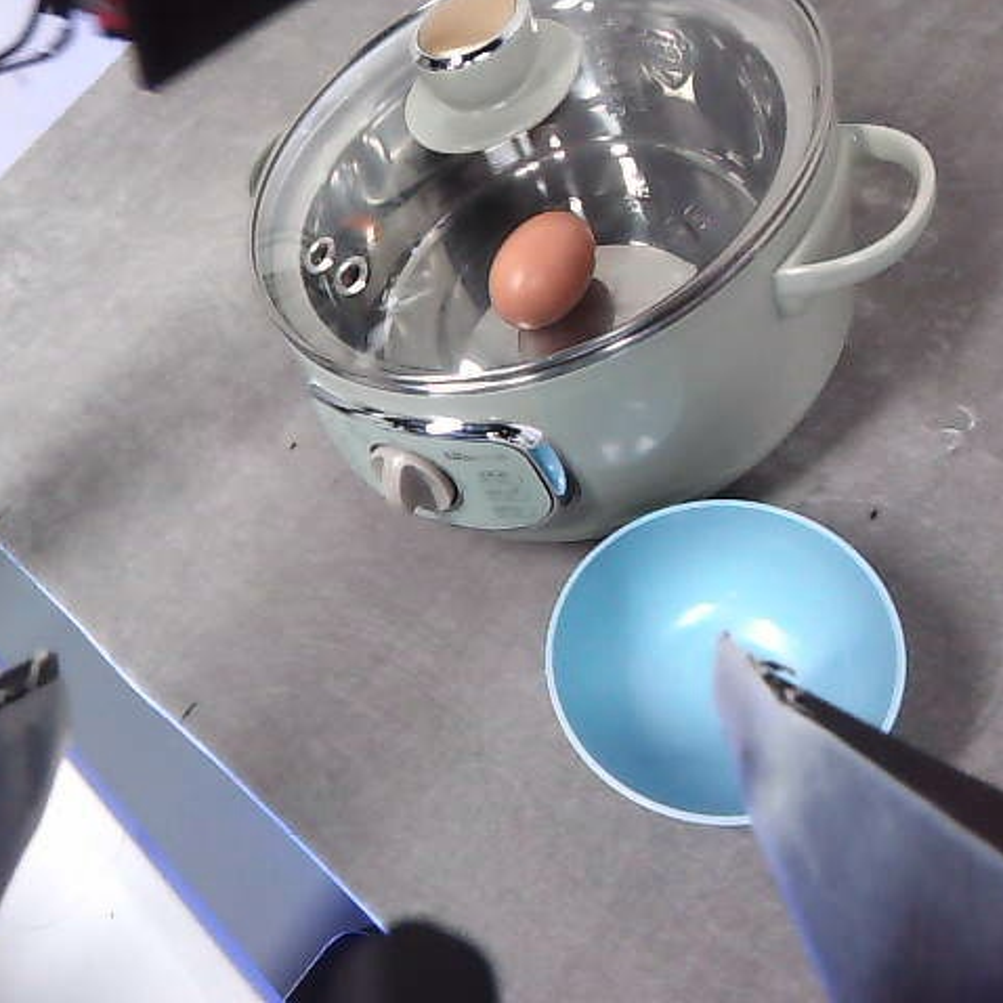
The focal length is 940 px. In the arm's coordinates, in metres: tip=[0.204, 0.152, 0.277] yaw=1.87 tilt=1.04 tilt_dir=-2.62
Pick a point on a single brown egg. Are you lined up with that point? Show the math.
Single brown egg: pixel (540, 269)
Spot straight below the gripper: (647, 987)
Offset right in the picture ≈ 0.004 m
Offset up in the picture ≈ 0.270 m
Picture right, in the arm's axes = (cos(yaw), sin(yaw)) = (cos(1.87), sin(1.87)) = (-0.295, 0.956)
Picture up, in the arm's axes = (-sin(yaw), cos(yaw)) = (-0.956, -0.295)
Move = offset right · picture right + offset up · picture up = 0.004 · (-0.295, 0.956) + 0.270 · (-0.956, -0.295) = (-0.259, -0.076) m
Target = tip + move = (0.204, 0.152) + (-0.259, -0.076) = (-0.055, 0.076) m
Distance to move = √((-0.259)² + (-0.076)²) = 0.270 m
Lined up (within 0.02 m)? 0.270 ≥ 0.02, so no
